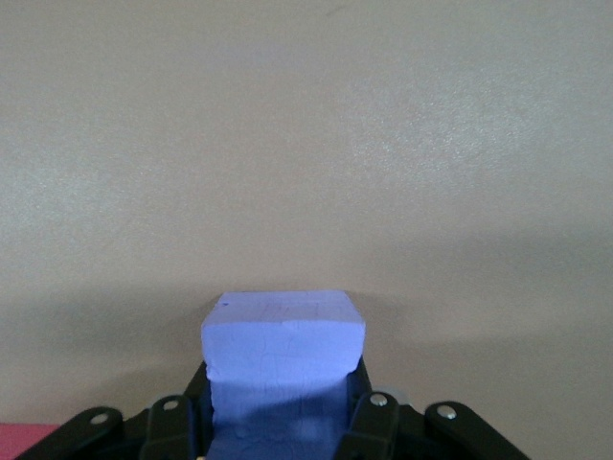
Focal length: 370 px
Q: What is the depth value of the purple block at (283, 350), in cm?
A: It's roughly 14.3 centimeters from the lens.
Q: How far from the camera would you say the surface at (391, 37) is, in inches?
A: It's 7.4 inches away.
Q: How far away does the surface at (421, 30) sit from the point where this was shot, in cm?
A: Approximately 18.7 centimeters.
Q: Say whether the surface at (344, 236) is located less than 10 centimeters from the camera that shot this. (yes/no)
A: no
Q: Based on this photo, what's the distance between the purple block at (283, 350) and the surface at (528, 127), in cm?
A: Roughly 16.5 centimeters in a straight line.
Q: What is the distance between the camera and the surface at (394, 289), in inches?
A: About 7.5 inches.
